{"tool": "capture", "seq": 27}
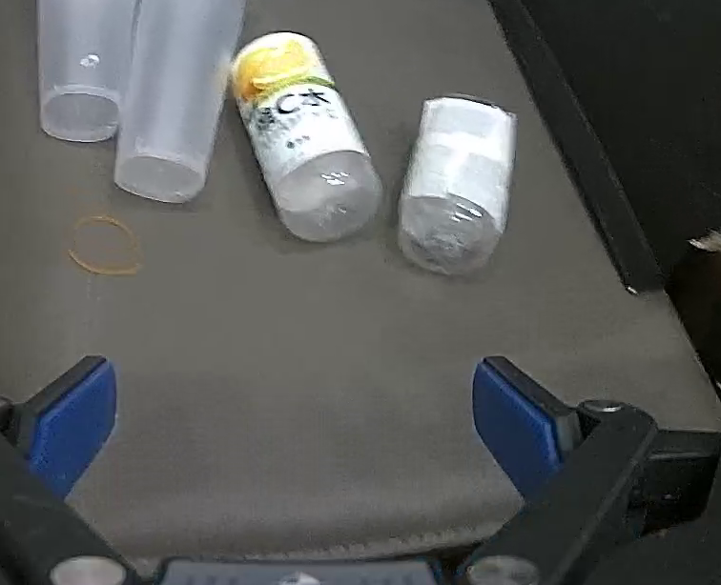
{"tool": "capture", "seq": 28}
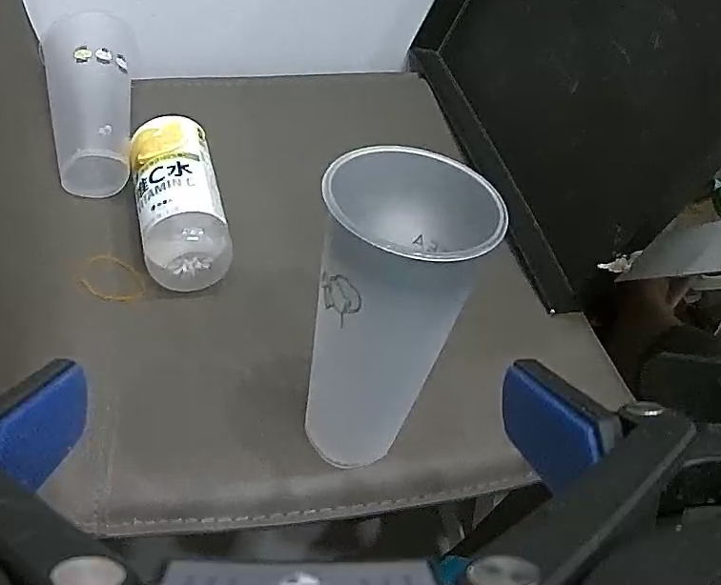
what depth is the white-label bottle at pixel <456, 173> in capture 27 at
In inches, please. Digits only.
16
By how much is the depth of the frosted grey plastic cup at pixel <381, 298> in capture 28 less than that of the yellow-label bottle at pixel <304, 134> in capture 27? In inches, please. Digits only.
3
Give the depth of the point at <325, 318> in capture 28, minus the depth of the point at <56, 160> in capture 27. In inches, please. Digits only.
-2
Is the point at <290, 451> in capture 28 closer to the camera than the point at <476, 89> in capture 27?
Yes
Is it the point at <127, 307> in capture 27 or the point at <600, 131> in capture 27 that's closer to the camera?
point at <127, 307> in capture 27
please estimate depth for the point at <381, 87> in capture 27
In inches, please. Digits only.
20
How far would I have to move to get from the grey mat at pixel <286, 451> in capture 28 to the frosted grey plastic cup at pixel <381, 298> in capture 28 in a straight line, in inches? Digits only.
6
